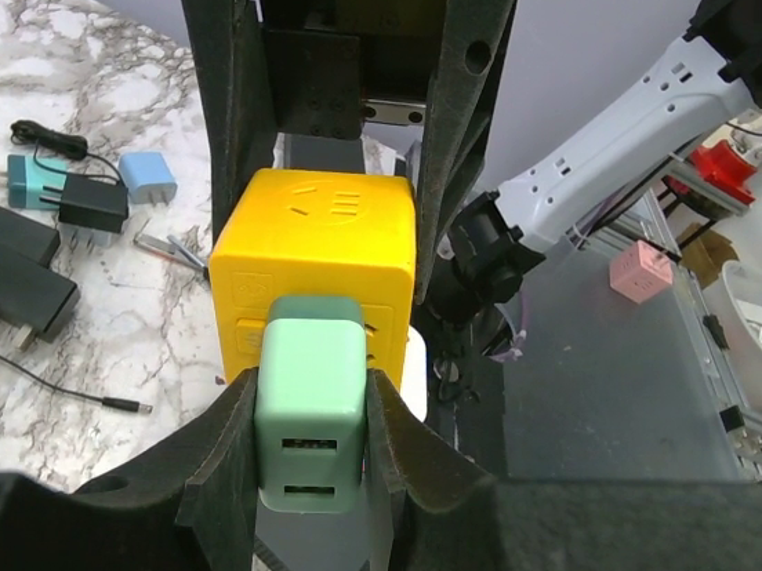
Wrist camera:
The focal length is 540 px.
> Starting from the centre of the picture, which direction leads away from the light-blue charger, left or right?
Right
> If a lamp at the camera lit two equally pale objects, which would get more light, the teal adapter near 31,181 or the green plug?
The green plug
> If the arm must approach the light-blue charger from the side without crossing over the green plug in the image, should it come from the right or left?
Left
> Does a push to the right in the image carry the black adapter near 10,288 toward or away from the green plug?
Toward
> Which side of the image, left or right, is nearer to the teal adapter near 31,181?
Left
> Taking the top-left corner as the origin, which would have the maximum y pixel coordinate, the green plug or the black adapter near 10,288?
The green plug
